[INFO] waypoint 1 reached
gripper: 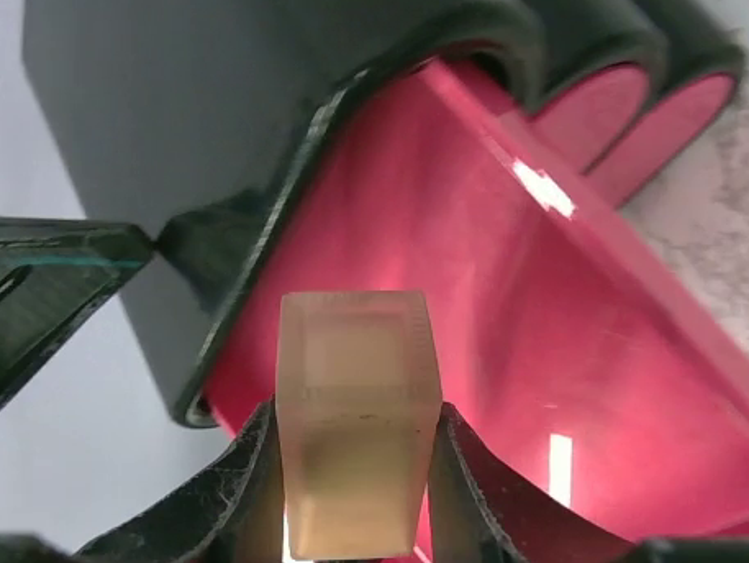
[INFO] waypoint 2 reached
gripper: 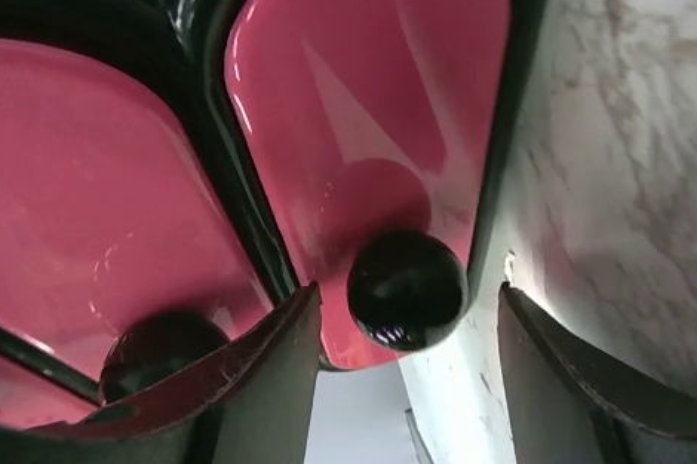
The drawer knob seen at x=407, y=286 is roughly 3.0 centimetres across.
